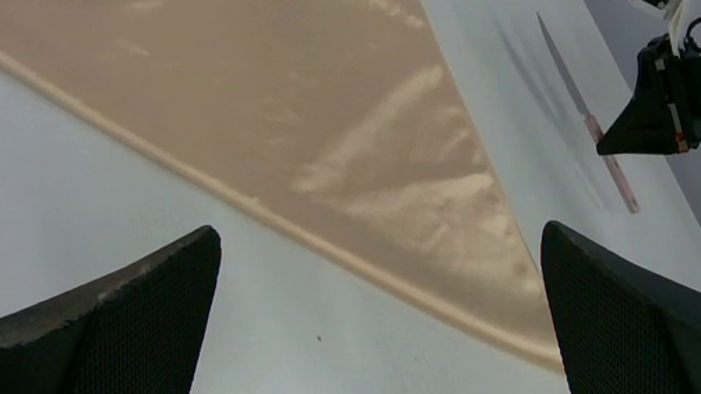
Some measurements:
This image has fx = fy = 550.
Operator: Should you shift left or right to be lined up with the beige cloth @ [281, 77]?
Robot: Left.
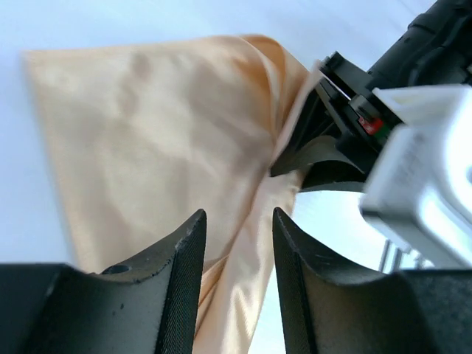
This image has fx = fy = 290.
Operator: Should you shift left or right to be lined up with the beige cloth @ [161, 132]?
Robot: Left.
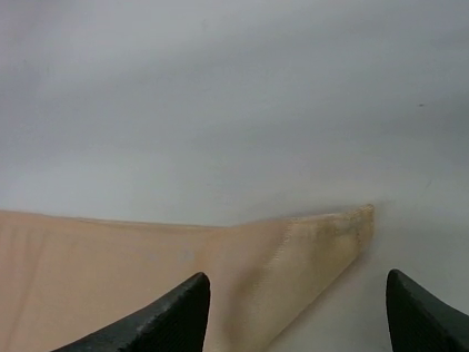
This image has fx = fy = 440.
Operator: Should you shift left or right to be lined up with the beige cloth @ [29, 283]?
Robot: Left.
